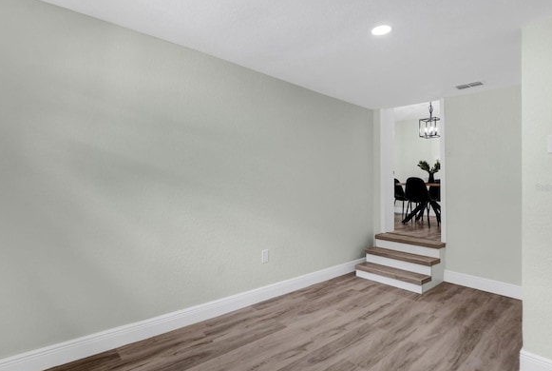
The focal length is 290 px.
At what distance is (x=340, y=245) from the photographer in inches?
153

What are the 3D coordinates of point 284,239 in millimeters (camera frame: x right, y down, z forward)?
(89, 589, 3219)

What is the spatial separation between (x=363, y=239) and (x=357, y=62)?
2477mm

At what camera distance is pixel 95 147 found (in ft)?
6.61

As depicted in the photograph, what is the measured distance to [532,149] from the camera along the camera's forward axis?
201cm

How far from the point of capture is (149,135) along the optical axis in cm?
226

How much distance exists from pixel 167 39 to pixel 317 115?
6.28ft

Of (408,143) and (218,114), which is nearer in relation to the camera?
(218,114)

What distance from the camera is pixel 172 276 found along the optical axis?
93.2 inches

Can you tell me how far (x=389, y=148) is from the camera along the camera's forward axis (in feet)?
15.1

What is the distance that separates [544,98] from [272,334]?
2.53 m

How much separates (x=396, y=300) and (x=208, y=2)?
3154mm

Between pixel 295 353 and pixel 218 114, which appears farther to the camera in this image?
pixel 218 114

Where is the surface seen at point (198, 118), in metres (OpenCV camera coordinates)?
(-0.68, -0.58, 2.53)

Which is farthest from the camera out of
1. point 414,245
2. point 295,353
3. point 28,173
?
point 414,245

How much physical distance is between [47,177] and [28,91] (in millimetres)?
538

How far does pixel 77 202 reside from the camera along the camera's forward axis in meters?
1.93

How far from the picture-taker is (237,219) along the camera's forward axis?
2.80m

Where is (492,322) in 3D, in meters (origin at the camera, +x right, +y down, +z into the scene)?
(1.89, 1.20, 2.62)

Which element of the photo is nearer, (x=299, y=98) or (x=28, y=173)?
(x=28, y=173)

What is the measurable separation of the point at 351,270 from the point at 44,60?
3.83 metres

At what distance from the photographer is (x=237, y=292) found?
280 centimetres

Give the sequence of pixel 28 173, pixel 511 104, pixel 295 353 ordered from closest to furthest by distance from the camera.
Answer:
pixel 28 173 → pixel 295 353 → pixel 511 104
